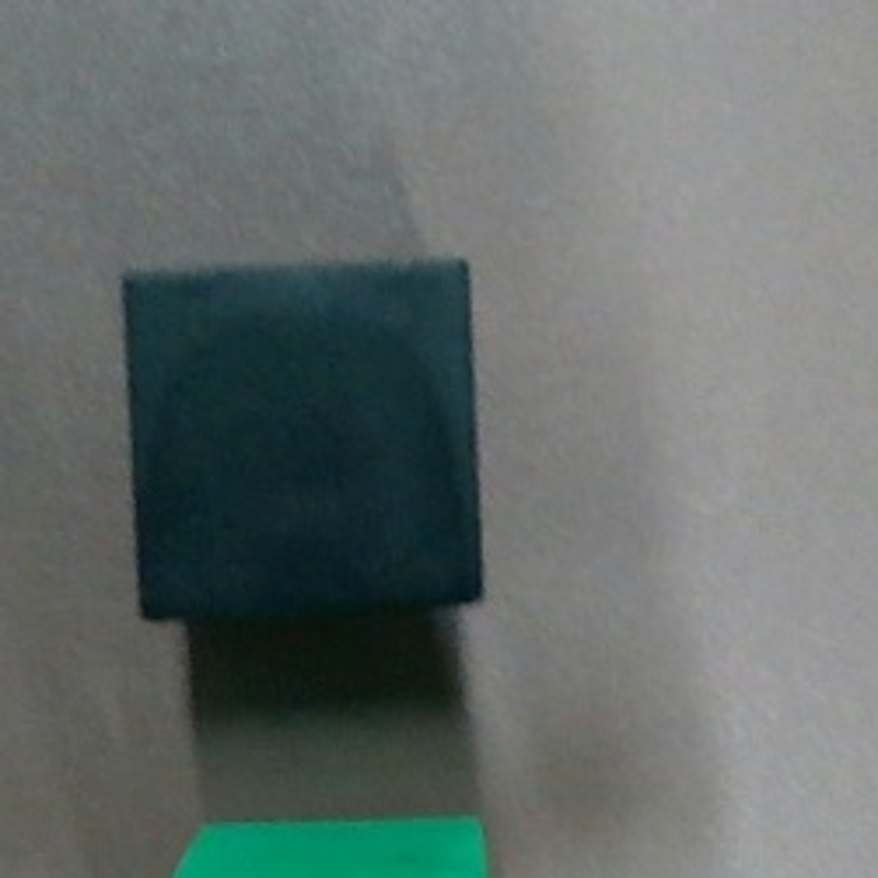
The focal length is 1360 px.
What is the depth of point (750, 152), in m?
0.173
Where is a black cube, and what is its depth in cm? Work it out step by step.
Location: (299, 390)
Endpoints: (294, 267), (313, 613)
Span in pixels = √((313 - 294)² + (613 - 267)²) = 347 px
Real span ≈ 3.5 cm
Depth = focal length · real span / span in pixels = 1360 · 3.5 / 347 = 13.7 cm
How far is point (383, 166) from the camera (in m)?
0.171
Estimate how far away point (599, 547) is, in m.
0.173
